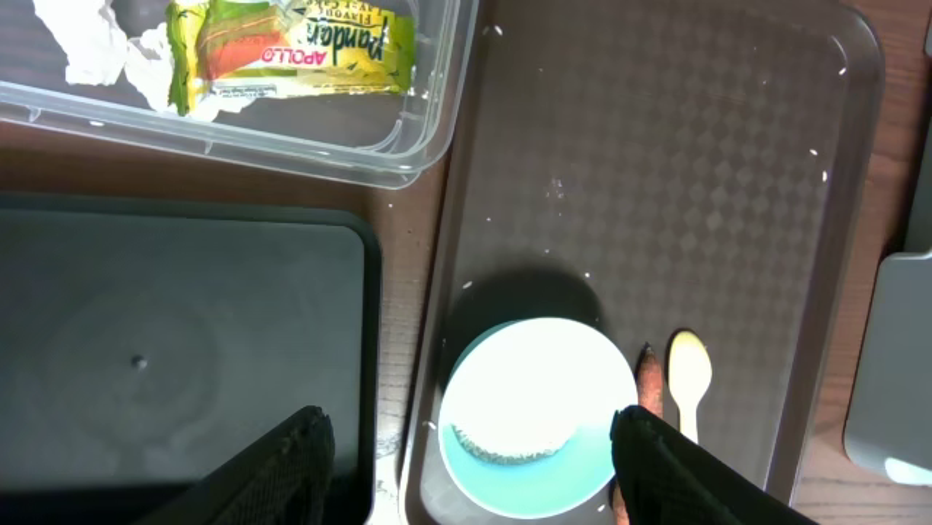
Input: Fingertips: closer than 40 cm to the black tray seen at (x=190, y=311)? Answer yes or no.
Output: yes
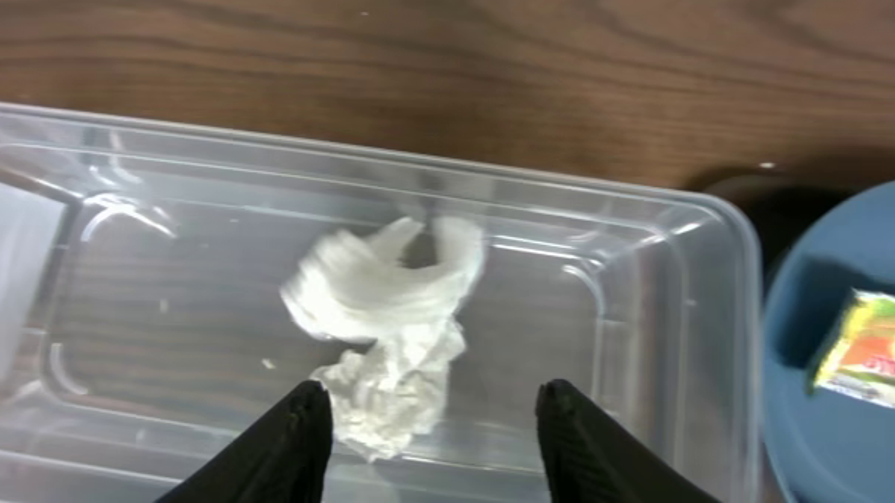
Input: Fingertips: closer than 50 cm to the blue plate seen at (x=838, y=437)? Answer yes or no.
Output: yes
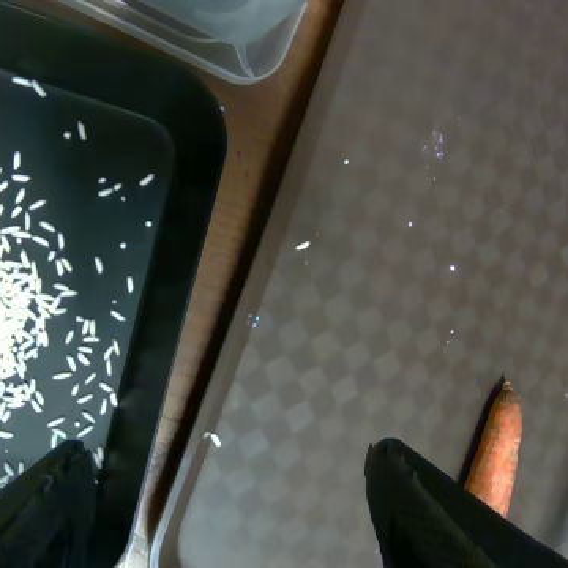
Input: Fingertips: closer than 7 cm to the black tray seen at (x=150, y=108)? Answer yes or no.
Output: no
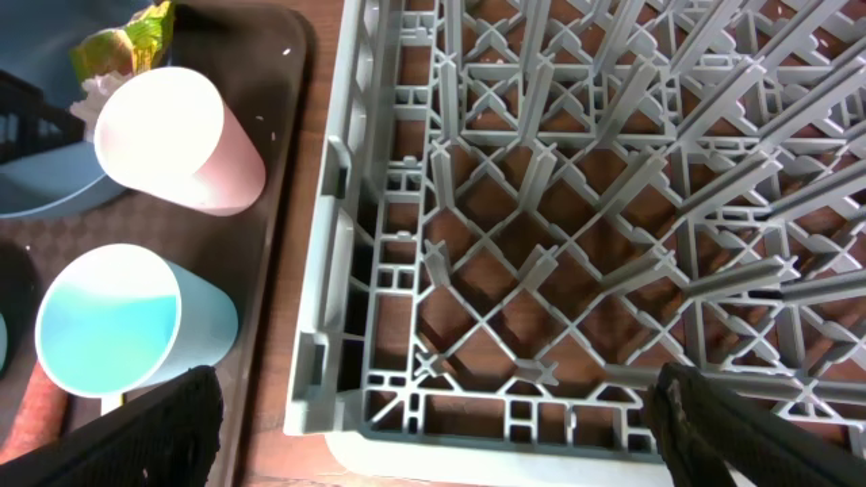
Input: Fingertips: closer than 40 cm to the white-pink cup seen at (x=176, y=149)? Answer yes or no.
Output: yes
